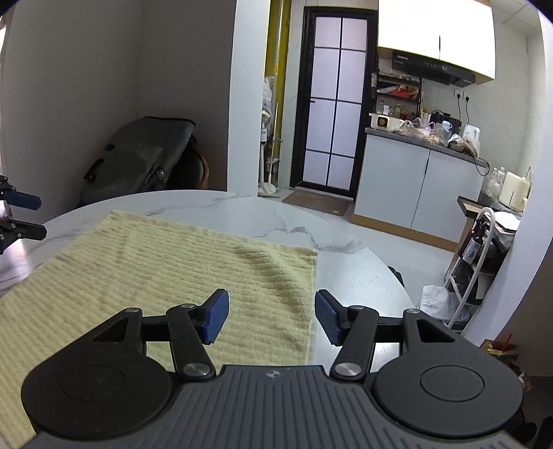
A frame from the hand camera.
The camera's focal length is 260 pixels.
- Depth check: which is nearer the camera, the surface at (x=335, y=325) or the surface at (x=339, y=45)?
a: the surface at (x=335, y=325) b: the surface at (x=339, y=45)
- a
- quick check: the surface at (x=300, y=79) or the surface at (x=437, y=104) closer to cam?
a: the surface at (x=437, y=104) b: the surface at (x=300, y=79)
- a
- If you measured straight from the surface at (x=437, y=104) to the surface at (x=306, y=21) with a ruler, what would you get?
a: 8.3 feet b: 4.8 feet
- b
